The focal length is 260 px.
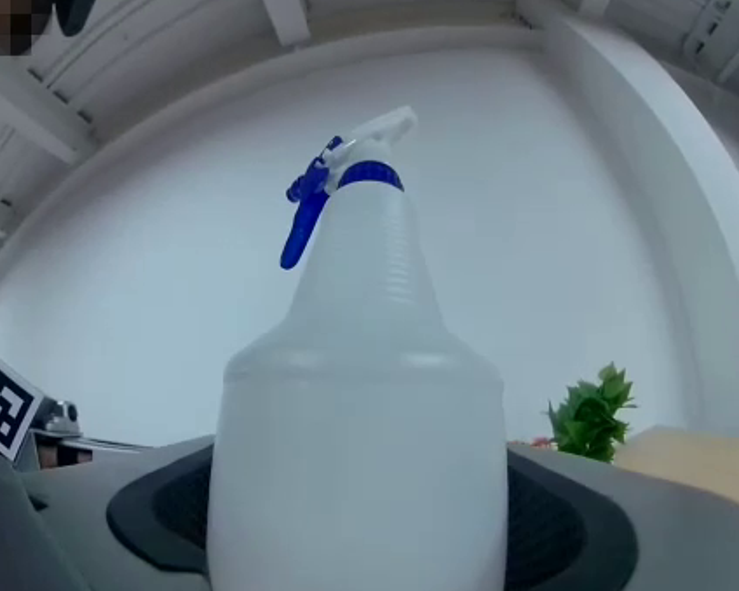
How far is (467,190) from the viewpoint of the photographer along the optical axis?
119.8 centimetres

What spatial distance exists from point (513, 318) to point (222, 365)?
129.4cm

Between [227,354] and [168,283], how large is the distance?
57.8 centimetres

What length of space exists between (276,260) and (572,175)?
161.5 centimetres

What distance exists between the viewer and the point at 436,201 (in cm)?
119.7

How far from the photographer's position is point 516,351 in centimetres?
98.9

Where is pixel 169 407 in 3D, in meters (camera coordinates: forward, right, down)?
(1.045, -0.988, 0.550)

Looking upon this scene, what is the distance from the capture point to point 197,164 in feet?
4.66

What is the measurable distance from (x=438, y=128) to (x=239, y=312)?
1424mm

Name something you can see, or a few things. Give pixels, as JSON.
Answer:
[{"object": "bottle", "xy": [359, 452]}]

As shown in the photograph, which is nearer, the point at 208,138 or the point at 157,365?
the point at 157,365

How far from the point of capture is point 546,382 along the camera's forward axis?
3.087 ft

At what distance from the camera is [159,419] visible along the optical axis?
103.2 centimetres

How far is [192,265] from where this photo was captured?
1.23 m

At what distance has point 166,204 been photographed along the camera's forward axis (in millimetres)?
1366

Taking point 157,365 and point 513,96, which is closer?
point 157,365

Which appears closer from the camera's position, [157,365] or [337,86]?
[157,365]

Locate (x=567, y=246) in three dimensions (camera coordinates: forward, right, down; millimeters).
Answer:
(1082, 933, -236)
